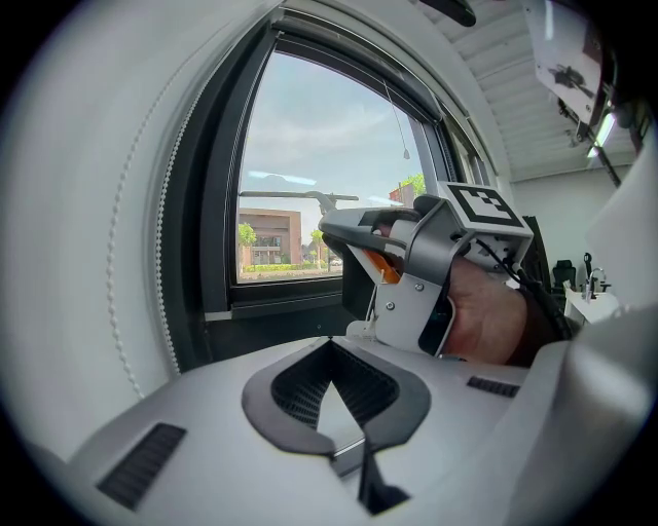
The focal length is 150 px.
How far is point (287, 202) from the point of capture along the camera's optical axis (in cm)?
28.8

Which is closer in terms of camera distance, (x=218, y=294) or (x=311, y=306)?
(x=218, y=294)

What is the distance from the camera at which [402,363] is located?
0.07m

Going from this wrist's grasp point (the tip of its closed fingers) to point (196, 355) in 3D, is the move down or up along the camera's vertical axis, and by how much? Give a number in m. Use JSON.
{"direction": "down", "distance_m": 0.066}

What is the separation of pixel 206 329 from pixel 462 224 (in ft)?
0.92

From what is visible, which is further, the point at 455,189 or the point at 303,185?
the point at 303,185

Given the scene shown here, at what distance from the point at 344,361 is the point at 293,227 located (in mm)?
255

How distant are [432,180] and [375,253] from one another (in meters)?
0.71

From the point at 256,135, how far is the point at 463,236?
1.276 ft

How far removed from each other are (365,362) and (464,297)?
7.9 centimetres

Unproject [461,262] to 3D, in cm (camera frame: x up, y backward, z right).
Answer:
(-0.1, -9.0, 9.4)

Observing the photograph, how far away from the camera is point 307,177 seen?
1.017 ft

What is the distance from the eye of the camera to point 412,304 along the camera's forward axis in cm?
8.9

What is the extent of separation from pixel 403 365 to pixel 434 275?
56mm

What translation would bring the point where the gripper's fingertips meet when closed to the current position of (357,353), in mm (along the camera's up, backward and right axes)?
(1, 31, 8)

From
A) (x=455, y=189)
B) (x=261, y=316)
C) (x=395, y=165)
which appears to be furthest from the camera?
(x=395, y=165)

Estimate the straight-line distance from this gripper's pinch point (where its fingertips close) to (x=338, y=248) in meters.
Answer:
0.09

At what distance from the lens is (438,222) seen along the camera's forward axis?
3.52 inches

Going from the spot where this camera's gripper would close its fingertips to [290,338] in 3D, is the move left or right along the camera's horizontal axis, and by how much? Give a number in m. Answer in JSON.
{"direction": "left", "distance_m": 0.064}

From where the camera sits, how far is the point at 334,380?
0.10 meters

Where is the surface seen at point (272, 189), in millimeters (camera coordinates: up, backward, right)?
(140, -275, -107)

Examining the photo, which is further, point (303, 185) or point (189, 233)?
point (303, 185)

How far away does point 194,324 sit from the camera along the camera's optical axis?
0.477ft

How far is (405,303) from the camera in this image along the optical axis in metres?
0.09

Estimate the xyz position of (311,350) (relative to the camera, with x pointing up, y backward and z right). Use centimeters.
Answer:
(-5.3, -8.3, -1.0)

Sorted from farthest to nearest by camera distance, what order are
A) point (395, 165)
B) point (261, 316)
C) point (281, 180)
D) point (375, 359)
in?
point (395, 165)
point (281, 180)
point (261, 316)
point (375, 359)

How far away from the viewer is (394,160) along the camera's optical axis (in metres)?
0.44
